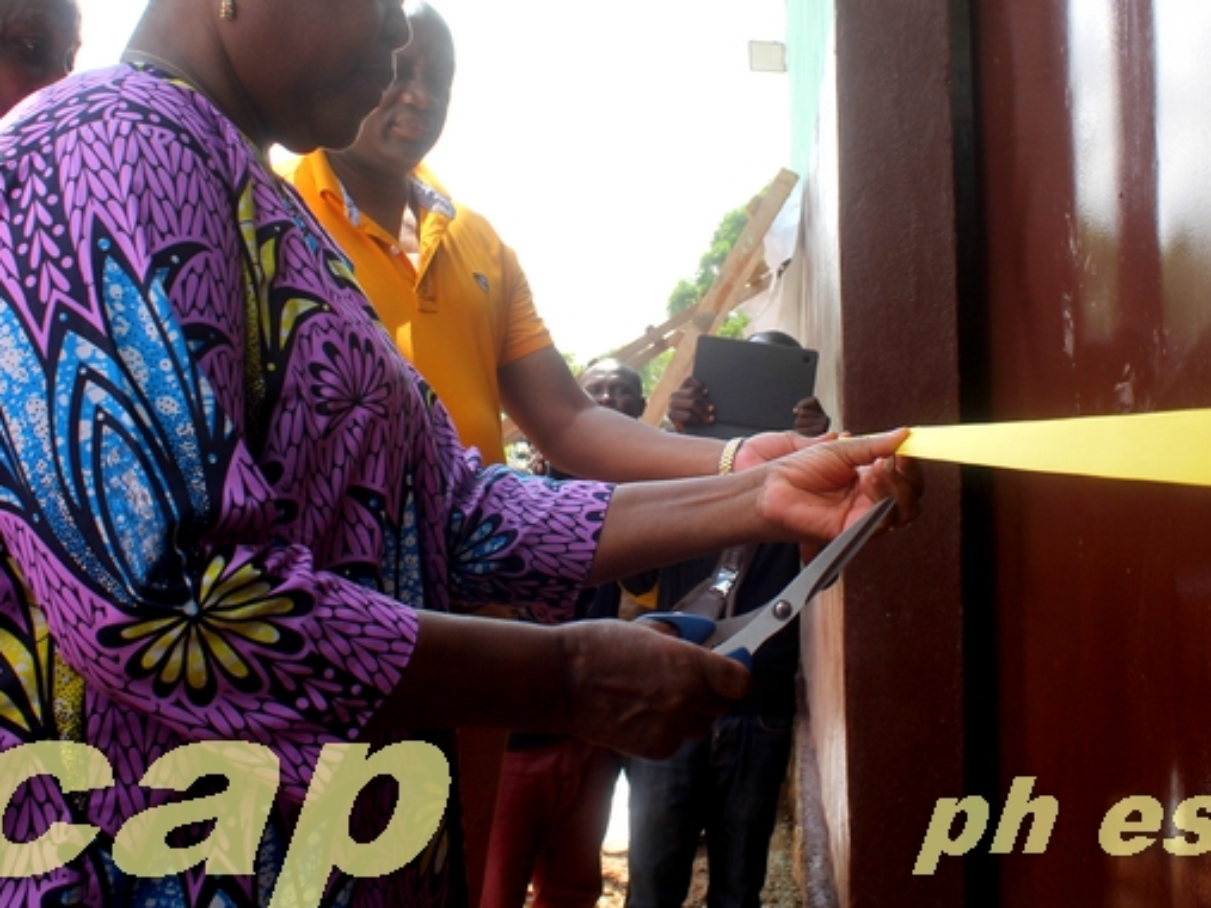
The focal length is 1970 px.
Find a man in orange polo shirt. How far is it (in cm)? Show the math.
Position in the image: (474, 328)
Edges: (409, 13), (474, 902)
Size in pixels = sqrt((474 - 409)^2 + (902 - 13)^2) = 891 px
Real size: about 118.3 cm
Distance = focal length * real size / size in pixels = 1970 * 118.3 / 891 = 261.6 cm
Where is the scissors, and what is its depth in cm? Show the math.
Position in the image: (782, 603)
Edges: (698, 643), (894, 510)
Size in pixels = sqrt((894 - 698)^2 + (643 - 510)^2) = 237 px
Real size: about 19.7 cm
Distance = focal length * real size / size in pixels = 1970 * 19.7 / 237 = 163.8 cm
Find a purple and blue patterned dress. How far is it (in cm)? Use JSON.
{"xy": [154, 512], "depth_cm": 132.5}
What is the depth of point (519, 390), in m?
2.660
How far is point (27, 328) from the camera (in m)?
1.344
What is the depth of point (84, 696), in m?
1.392
